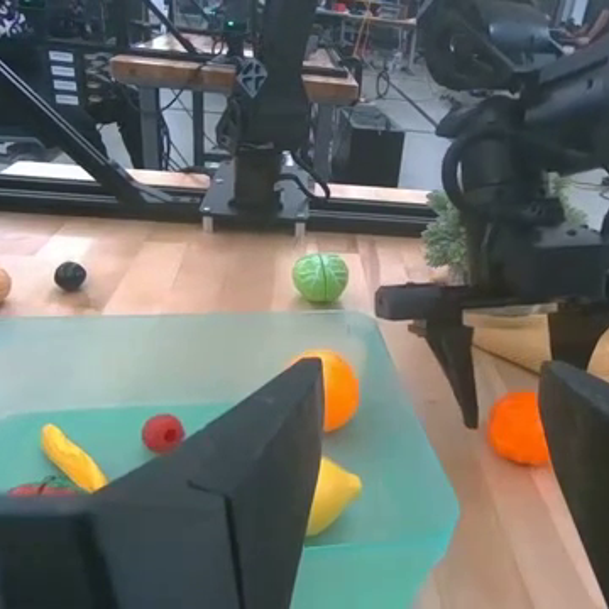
Which side is the small red berry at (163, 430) on compared to the orange round fruit at (516, 432) in the image, right or left? Answer: left
Would the gripper's fingertips be short of the small red berry after a 0.1 m push forward? Yes or no? Answer: yes
